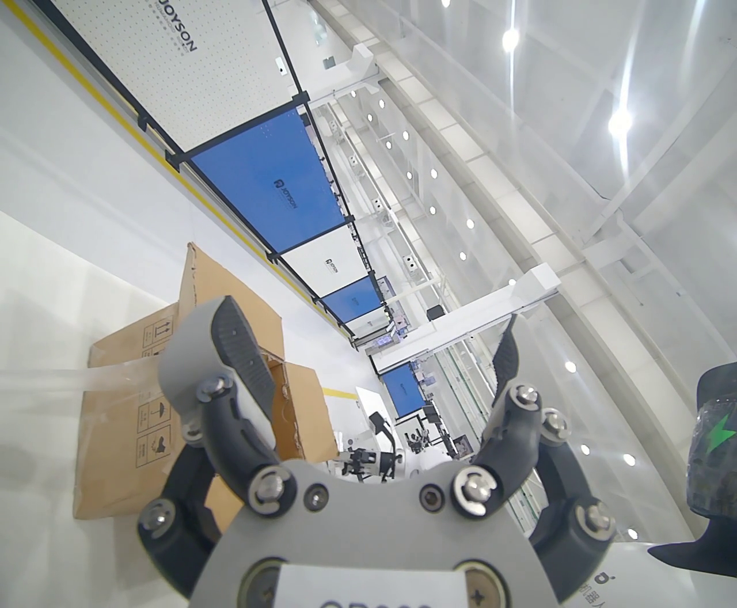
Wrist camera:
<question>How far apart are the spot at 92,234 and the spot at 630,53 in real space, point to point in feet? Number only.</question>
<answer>18.0</answer>
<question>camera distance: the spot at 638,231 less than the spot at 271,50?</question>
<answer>Nope.</answer>
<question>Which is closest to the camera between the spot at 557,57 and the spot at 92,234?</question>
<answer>spot at 92,234</answer>
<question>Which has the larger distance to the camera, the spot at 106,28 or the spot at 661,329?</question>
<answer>spot at 661,329</answer>
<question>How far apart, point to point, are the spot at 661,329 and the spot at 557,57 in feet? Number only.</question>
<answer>15.0</answer>
